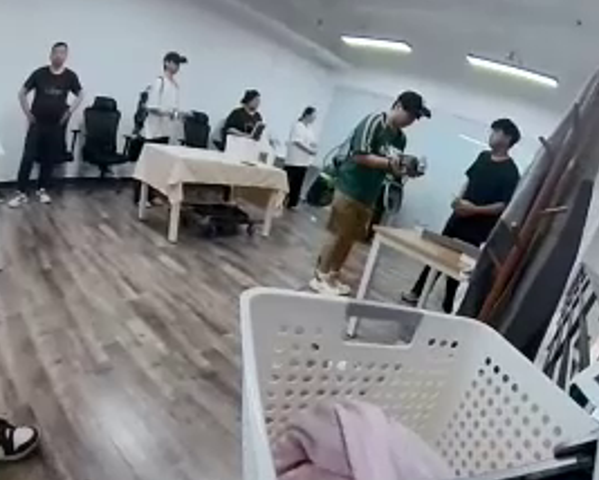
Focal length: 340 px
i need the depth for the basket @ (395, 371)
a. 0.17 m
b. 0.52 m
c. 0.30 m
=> c. 0.30 m
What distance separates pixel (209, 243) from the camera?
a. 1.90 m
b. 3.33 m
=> b. 3.33 m
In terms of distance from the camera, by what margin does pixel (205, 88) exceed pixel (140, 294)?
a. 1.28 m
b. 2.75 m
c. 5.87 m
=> b. 2.75 m
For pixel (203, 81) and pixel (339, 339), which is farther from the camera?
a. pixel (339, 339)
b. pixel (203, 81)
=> b. pixel (203, 81)
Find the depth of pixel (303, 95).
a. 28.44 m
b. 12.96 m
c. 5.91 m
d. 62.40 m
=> c. 5.91 m
